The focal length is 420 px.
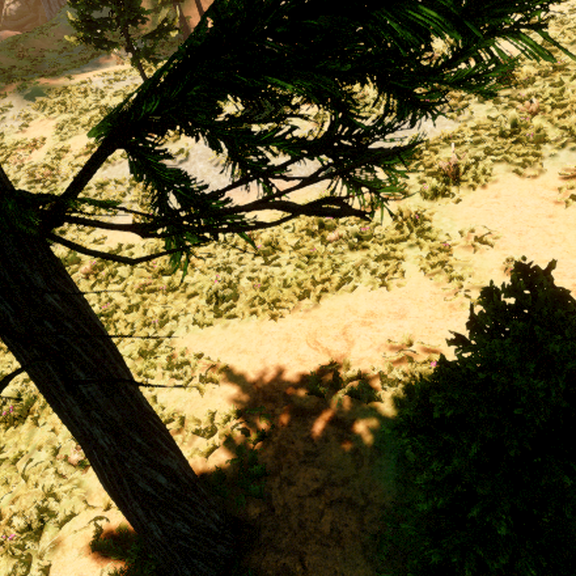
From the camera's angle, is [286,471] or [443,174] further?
[443,174]

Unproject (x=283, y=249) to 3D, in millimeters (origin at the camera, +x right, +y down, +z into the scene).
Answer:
(-103, -901, 9427)

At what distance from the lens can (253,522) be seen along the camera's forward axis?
5237mm

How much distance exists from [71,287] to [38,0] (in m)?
47.6

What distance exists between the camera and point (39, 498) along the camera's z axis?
579 centimetres

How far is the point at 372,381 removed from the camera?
638 centimetres

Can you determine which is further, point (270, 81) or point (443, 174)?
point (443, 174)

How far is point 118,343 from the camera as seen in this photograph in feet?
26.7

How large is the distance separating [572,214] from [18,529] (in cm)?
1002

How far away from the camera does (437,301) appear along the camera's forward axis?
7218 mm

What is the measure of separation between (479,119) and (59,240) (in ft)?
37.4

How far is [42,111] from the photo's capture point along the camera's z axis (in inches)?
637

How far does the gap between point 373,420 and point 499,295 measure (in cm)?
381

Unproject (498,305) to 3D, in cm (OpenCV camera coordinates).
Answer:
(120, 9, 240)

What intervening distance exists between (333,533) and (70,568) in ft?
10.00

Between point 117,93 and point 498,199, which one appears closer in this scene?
point 498,199

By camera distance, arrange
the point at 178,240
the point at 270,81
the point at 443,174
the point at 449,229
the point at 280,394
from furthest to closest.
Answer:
the point at 443,174
the point at 449,229
the point at 280,394
the point at 178,240
the point at 270,81

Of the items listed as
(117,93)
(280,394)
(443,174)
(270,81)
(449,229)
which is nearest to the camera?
(270,81)

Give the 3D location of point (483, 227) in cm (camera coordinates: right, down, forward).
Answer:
(389, -123, 825)

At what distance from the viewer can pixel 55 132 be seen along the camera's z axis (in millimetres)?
15096

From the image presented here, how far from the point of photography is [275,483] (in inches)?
219

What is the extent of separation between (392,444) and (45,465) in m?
4.87

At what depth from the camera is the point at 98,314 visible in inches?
341
